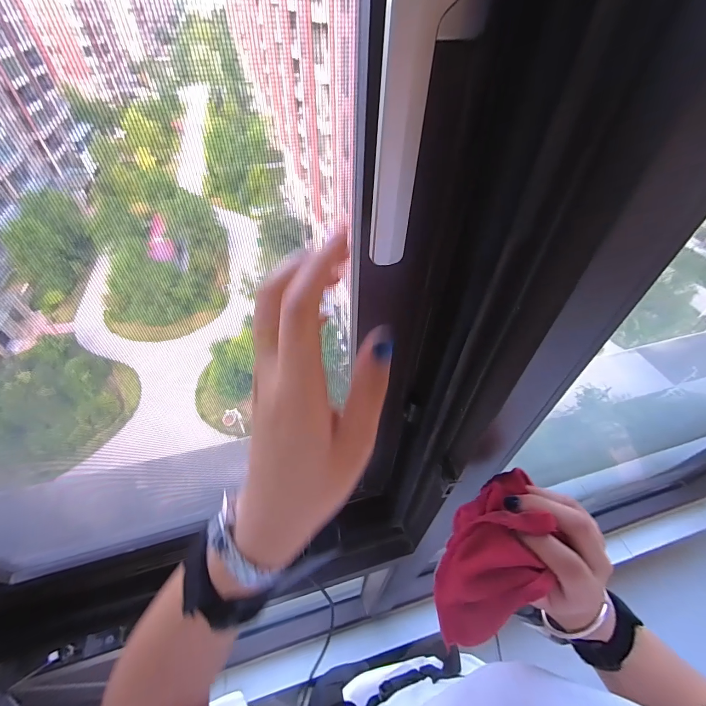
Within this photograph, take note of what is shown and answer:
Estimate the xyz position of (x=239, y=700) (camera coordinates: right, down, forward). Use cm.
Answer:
(-33.1, 101.5, 100.3)

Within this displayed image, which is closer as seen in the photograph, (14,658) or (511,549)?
(511,549)

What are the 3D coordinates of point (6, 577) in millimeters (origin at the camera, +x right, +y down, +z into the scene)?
(-421, 273, 418)

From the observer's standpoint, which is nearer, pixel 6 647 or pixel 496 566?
pixel 496 566

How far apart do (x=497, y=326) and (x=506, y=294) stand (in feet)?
0.077

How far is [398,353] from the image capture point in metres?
0.314

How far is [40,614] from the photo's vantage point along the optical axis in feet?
1.483

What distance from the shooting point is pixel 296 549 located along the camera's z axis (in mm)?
180

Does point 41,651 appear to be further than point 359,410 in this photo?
Yes

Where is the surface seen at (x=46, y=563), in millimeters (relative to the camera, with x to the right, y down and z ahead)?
(-408, 281, 457)

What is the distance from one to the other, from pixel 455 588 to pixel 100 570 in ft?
1.736

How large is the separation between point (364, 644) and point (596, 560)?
3.954 ft

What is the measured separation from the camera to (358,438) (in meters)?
0.156

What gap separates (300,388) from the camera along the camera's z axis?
14.4 cm

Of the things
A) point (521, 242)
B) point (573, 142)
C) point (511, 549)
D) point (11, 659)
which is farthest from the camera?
point (11, 659)

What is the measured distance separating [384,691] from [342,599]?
0.814 meters

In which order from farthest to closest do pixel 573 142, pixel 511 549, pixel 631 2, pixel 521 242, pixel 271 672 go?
pixel 271 672 > pixel 511 549 > pixel 521 242 > pixel 573 142 > pixel 631 2

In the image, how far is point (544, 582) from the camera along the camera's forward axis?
22.0 centimetres

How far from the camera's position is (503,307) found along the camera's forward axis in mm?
205

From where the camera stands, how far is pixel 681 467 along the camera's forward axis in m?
1.676

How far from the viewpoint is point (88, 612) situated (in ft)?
1.556

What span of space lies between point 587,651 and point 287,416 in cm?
34.9

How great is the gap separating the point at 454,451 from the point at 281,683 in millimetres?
1227
